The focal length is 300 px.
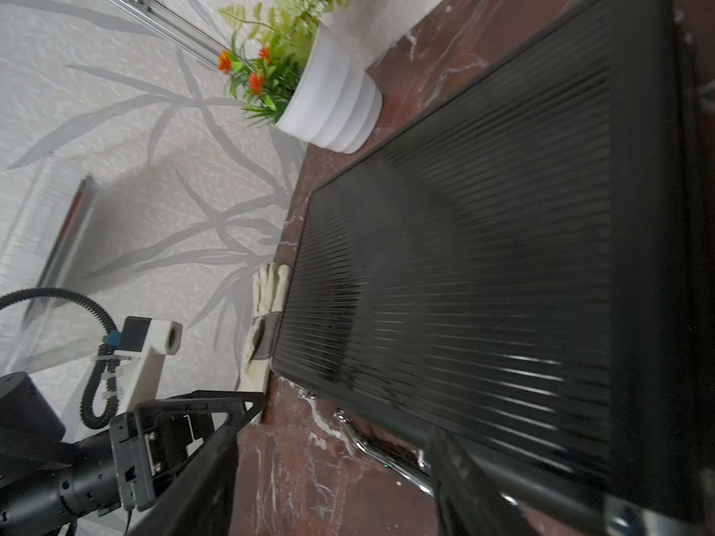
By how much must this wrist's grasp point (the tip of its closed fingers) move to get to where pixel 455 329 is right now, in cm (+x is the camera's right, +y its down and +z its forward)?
(5.6, -2.3, 5.8)

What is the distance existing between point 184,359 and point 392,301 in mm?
581

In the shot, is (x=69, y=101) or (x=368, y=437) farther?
(x=69, y=101)

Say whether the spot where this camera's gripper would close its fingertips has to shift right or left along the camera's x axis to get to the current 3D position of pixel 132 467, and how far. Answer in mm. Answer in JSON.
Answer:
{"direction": "left", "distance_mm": 163}

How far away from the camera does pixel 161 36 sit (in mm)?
541

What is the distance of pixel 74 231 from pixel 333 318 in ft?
1.56

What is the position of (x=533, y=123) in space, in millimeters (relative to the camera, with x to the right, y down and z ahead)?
(83, -64, 153)

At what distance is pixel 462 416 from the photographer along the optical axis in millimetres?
137

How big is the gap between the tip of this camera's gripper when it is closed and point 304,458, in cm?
27.8

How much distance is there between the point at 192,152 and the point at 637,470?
700mm

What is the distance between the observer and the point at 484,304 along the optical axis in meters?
0.14

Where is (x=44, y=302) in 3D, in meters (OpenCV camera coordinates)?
(-0.501, 0.051, 0.433)

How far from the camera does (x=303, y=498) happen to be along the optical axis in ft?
1.01

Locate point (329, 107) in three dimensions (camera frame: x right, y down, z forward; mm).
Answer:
(-37, -183, 369)

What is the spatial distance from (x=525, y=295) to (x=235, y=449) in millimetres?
124

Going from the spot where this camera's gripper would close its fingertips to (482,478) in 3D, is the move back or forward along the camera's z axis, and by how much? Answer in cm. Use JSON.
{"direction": "back", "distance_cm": 2.0}

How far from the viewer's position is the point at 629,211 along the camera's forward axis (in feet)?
0.38

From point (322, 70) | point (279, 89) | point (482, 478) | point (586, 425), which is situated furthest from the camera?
point (279, 89)

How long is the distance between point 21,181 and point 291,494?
618 mm

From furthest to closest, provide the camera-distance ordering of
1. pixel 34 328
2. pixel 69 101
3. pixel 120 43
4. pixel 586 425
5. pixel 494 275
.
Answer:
pixel 120 43, pixel 69 101, pixel 34 328, pixel 494 275, pixel 586 425

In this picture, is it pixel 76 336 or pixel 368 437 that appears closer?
pixel 368 437

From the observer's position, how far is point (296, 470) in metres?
0.33

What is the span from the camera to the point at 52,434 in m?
0.22

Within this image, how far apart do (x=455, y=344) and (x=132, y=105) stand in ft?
2.22

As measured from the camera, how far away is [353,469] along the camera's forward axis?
0.870 feet

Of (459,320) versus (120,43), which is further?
(120,43)

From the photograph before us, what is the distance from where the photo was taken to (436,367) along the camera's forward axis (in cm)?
15.4
